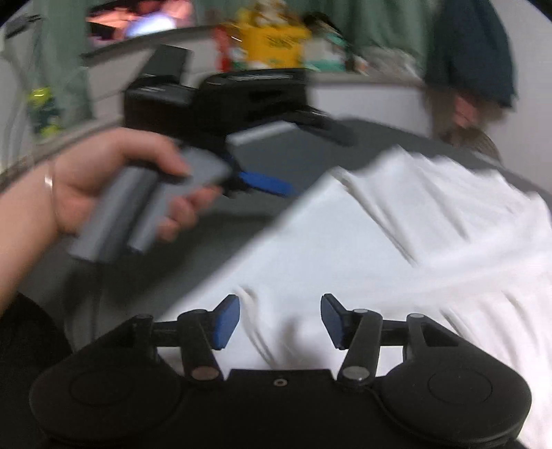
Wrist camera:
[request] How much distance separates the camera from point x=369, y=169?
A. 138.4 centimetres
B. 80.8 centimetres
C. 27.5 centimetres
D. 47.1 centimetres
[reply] D.
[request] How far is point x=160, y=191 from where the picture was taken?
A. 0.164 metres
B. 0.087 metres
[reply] A.
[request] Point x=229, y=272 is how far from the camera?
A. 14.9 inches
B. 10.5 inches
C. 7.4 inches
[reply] B.
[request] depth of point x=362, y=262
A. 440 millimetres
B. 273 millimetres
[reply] B.
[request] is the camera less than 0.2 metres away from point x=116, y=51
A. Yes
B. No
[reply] B.
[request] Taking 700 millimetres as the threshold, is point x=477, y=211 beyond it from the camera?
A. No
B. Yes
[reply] A.
